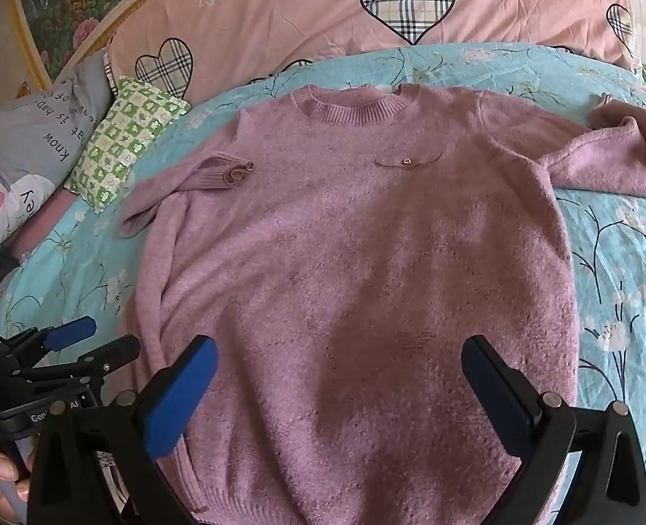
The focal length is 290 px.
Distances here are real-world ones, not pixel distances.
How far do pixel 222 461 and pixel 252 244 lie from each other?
0.183 metres

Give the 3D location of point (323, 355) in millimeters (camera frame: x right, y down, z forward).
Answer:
(0, 58, 175)

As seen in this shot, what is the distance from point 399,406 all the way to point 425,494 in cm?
5.2

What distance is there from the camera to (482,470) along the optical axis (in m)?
0.096

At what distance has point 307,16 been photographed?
16.04 inches

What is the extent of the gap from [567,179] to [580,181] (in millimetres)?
14

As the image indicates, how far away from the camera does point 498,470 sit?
3.60 inches

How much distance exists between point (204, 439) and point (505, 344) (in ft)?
0.634

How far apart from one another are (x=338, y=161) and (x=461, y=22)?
433mm

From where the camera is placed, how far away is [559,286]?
0.127 m

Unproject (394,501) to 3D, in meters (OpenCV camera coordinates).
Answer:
(0.033, 0.120, 0.105)

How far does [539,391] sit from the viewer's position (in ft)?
0.338

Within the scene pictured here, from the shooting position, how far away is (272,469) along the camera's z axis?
0.449 feet

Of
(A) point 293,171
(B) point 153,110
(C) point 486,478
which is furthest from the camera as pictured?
(B) point 153,110

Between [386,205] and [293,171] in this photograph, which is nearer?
[386,205]

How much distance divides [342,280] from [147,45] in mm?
741

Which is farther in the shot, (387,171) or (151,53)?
(151,53)

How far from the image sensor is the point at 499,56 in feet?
1.094

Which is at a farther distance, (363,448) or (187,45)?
(187,45)

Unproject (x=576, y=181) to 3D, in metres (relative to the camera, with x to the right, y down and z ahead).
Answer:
(0.210, -0.067, 0.165)

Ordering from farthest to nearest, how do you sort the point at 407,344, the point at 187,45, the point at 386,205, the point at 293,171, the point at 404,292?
the point at 187,45, the point at 293,171, the point at 386,205, the point at 404,292, the point at 407,344

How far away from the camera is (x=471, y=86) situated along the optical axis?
1.007 ft

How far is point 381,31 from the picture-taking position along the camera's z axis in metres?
0.422
